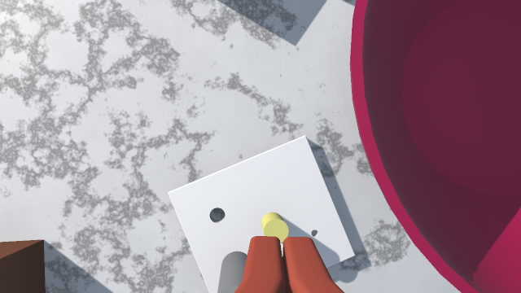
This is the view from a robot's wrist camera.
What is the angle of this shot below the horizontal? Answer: 86 deg
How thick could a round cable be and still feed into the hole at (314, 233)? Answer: 0.4 centimetres
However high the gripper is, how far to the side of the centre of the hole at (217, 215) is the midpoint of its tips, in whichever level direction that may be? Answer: 2.7 centimetres
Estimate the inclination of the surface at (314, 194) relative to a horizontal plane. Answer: 0 deg
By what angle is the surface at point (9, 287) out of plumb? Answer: 0 deg
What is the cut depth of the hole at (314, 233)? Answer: 0.4 centimetres
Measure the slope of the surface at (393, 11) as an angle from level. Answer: 51 deg
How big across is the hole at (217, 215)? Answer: 0.9 centimetres
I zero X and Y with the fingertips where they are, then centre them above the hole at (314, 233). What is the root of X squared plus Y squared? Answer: 3.5 centimetres
